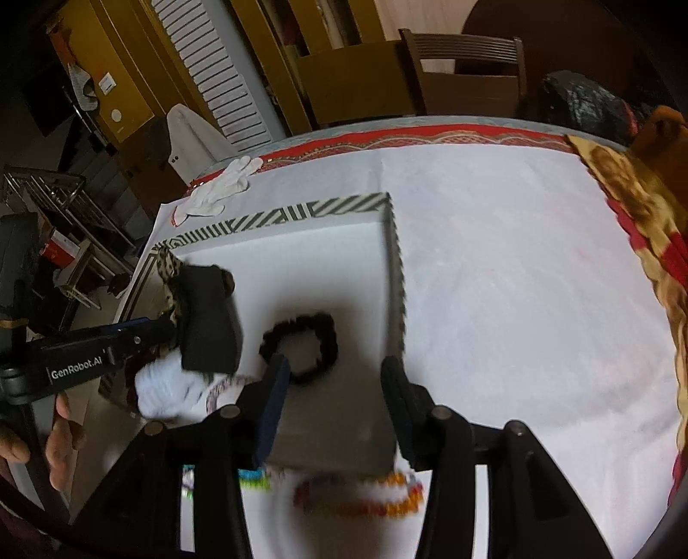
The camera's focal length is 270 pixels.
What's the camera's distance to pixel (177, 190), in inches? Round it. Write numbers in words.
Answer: Thirty-four inches
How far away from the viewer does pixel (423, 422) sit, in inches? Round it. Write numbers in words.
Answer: Three inches
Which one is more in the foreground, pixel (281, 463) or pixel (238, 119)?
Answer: Pixel (281, 463)
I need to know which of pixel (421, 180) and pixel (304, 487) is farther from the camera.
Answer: Pixel (421, 180)
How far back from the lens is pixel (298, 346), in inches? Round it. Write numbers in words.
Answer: Eight inches
